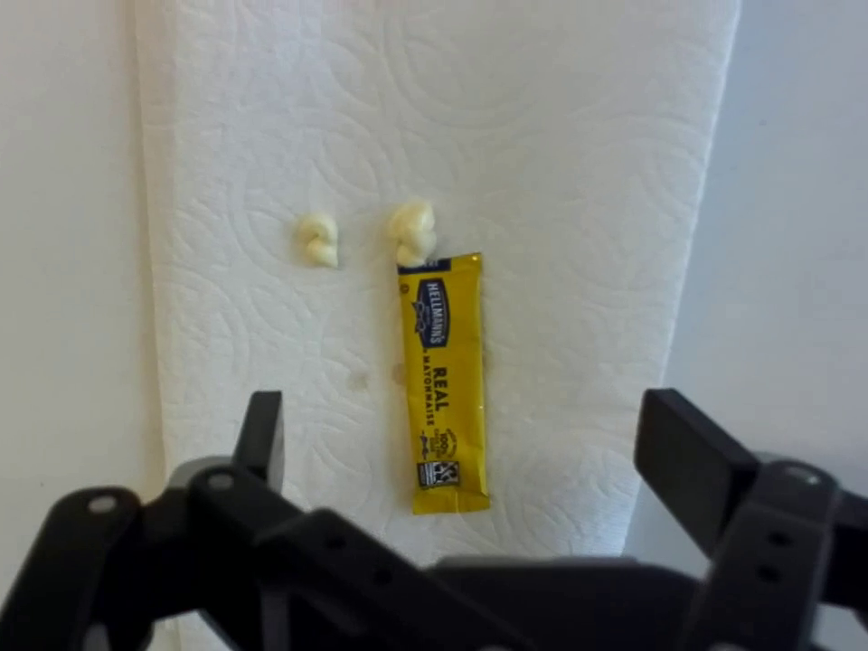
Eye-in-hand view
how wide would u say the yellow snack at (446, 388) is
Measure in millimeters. I'd say 29 millimeters.
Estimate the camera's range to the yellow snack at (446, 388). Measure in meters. I'd say 0.241 meters.
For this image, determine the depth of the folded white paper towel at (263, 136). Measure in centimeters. It's 21.8 centimeters away.
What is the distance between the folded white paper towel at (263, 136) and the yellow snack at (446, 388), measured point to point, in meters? Somewhere around 0.109 meters.
